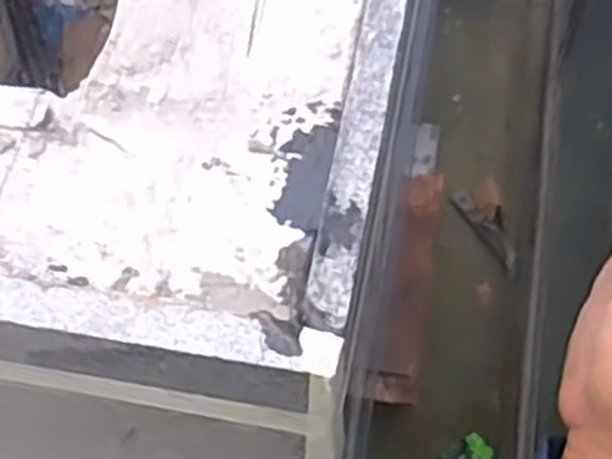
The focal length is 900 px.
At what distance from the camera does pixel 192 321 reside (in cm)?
32.7

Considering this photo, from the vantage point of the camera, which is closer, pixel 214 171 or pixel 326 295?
pixel 326 295

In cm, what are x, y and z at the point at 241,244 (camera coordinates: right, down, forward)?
(-3.3, 0.8, 46.2)

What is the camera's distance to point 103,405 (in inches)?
32.29

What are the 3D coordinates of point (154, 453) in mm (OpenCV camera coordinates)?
(-136, 200, 796)

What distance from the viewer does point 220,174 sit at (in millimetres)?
482

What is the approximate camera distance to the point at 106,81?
0.514 m

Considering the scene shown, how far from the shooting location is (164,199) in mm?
476

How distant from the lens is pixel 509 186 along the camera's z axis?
1.755m

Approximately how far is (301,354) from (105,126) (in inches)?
9.40

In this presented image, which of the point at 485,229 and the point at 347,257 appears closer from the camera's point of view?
the point at 347,257

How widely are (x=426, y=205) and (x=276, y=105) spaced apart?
3.679 feet

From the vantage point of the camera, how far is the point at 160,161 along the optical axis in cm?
48.8

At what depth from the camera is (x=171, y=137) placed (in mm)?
496

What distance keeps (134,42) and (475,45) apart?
4.884ft

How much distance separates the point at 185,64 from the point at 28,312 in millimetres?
232

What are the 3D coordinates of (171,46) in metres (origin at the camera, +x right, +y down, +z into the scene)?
(-0.079, -0.107, 0.530)

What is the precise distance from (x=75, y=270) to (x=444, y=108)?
4.833ft

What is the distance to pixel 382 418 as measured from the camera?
4.914 feet

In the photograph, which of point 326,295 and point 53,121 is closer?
point 326,295

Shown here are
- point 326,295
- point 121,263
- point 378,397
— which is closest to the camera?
point 326,295

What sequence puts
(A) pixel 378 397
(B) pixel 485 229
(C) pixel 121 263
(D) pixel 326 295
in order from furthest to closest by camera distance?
1. (B) pixel 485 229
2. (A) pixel 378 397
3. (C) pixel 121 263
4. (D) pixel 326 295

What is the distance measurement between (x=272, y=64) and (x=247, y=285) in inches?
5.55
